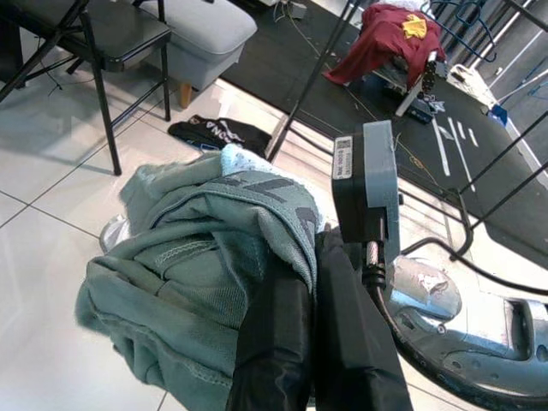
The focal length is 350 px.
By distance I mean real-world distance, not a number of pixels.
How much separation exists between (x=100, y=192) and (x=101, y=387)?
53.8 cm

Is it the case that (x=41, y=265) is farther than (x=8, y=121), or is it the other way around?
(x=8, y=121)

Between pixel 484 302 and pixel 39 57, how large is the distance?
1.135m

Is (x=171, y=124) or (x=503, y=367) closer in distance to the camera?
(x=503, y=367)

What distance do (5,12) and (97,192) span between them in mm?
504

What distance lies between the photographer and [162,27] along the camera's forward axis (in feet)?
3.741

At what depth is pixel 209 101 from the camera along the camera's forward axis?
1626mm

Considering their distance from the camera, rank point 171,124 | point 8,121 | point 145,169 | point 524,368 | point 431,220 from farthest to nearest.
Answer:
point 431,220 → point 171,124 → point 8,121 → point 524,368 → point 145,169

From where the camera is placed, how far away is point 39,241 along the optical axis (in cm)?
87.6

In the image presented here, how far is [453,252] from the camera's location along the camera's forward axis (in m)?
1.728

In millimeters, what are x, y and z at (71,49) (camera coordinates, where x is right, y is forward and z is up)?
(-540, 896, 410)

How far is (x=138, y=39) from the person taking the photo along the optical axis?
1.017 m

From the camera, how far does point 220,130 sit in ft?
4.747

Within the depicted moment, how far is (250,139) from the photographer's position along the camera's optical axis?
59.52 inches

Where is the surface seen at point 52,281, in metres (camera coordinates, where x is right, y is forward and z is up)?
(-0.548, 0.836, -0.179)

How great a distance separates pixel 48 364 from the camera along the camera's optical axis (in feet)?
2.399

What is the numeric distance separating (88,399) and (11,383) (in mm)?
146
